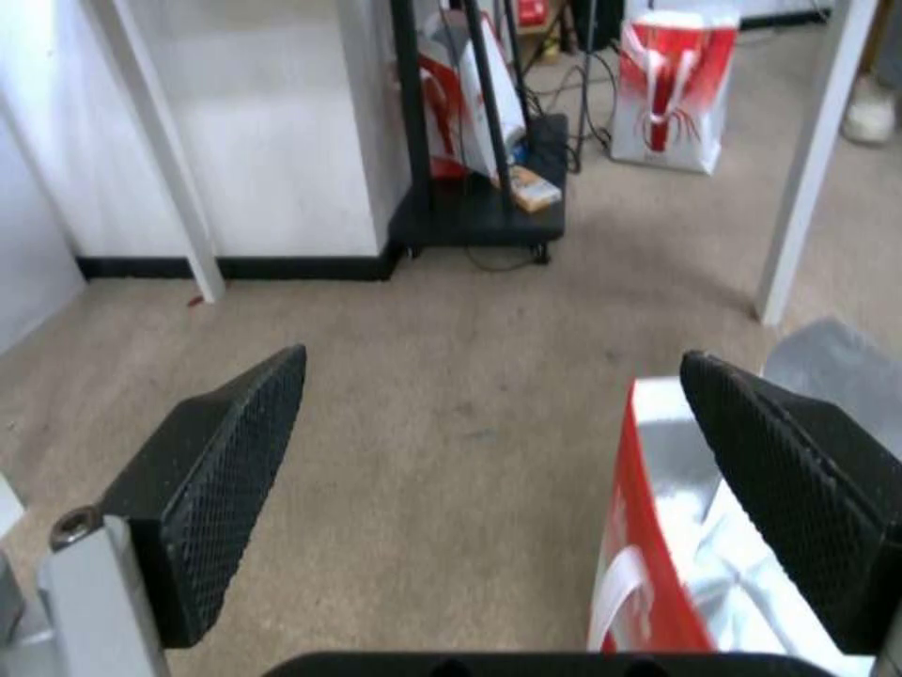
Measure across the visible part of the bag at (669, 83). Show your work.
Real size ≈ 28.1 cm
Edge pixels: (619, 76), (726, 92)
Apparent size = sqrt((726 - 619)^2 + (92 - 76)^2) = 108 px
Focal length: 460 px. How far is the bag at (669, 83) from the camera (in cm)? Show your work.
Distance from the camera = focal length * real size / apparent size = 460 * 28.1 / 108 = 119.7 cm
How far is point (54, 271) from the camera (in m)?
1.176
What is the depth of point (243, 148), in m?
1.000
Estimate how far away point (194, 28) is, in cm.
89.9
